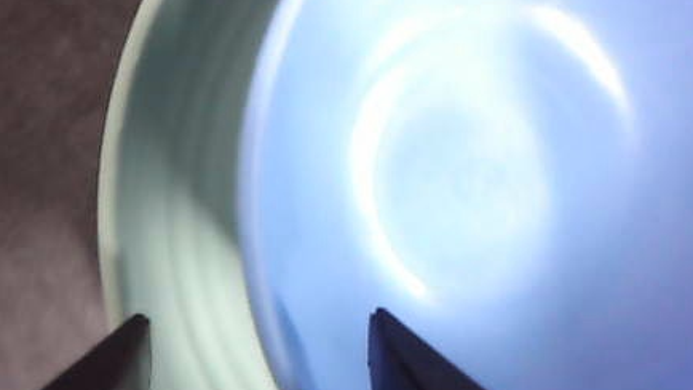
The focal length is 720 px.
How should the jaws travel relative to themselves to get to the bowl seen at <506, 143>? Use a full sentence. -> Using the gripper's own axes, the move from the fingertips to the bowl seen at <506, 143> is 5.6cm right, 1.5cm up and 5.5cm forward.
